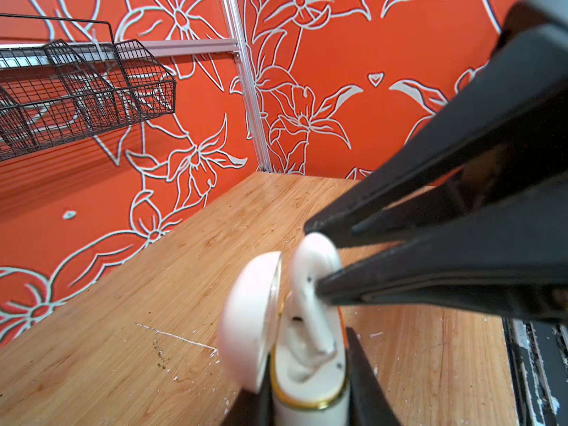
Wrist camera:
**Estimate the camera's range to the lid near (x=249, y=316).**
70 millimetres

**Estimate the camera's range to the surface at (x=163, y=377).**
339 millimetres

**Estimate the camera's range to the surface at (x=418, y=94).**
586 millimetres

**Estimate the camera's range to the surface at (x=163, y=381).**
335 millimetres

